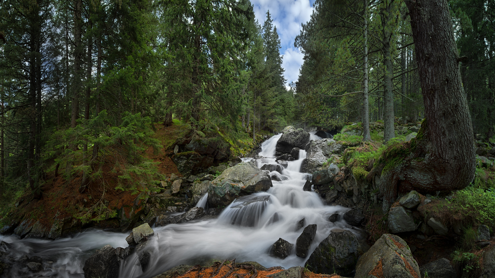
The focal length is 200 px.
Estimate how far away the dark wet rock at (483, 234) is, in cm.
336.3
